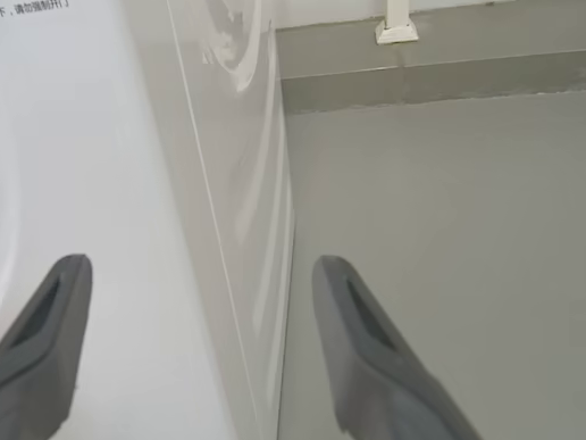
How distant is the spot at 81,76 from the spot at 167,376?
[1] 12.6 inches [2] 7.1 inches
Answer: 2
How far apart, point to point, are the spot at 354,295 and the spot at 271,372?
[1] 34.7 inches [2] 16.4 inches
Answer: 2
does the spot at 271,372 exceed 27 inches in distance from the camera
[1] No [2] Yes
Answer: 1
